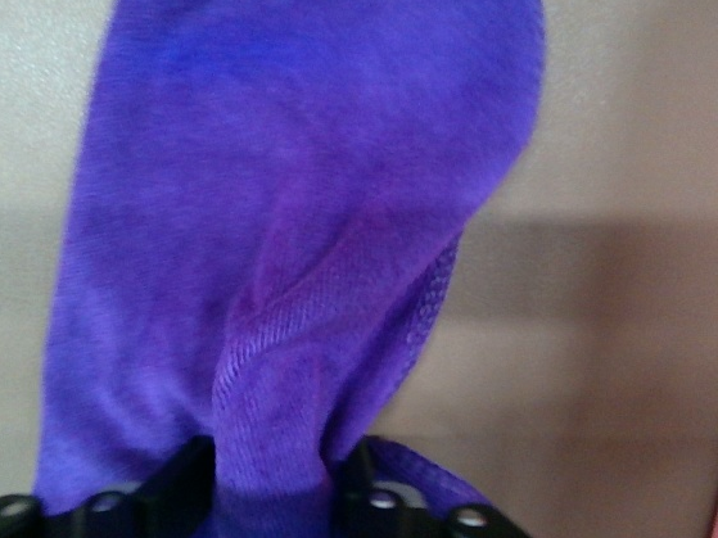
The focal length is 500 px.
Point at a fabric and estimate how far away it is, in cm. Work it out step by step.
Position in the image: (293, 262)
Edges: (66, 220), (445, 294)
Size in pixels = sqrt((445 - 66)**2 + (294 - 220)**2) = 386 px
True size ~ 10.3 cm
Depth = focal length * true size / size in pixels = 500 * 10.3 / 386 = 13.3 cm
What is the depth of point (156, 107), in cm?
12.5
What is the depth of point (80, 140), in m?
0.13
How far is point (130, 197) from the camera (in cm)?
13.0
